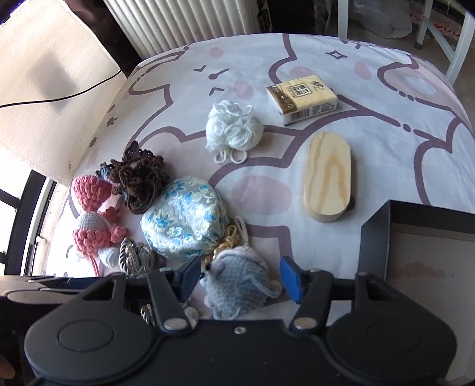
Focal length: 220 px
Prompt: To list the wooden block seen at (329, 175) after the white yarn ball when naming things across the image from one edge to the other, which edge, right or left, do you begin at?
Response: left

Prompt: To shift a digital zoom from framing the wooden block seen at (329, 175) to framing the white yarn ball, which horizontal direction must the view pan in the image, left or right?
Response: left

